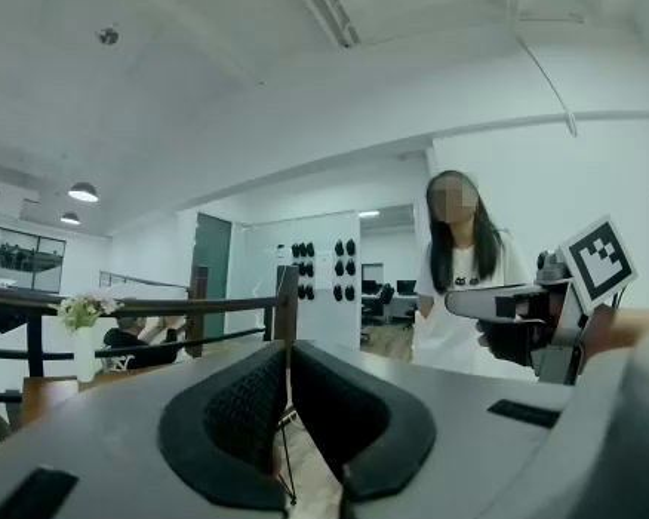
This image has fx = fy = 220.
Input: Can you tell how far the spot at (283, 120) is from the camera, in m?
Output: 1.943 m.
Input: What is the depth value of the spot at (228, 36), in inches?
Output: 60.0 in.
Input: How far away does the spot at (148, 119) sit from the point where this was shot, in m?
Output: 2.298 m.
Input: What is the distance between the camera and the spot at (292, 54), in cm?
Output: 188.2 cm.
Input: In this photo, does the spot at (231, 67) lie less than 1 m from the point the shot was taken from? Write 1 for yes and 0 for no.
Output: 0
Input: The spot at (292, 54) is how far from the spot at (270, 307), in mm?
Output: 2666 mm.
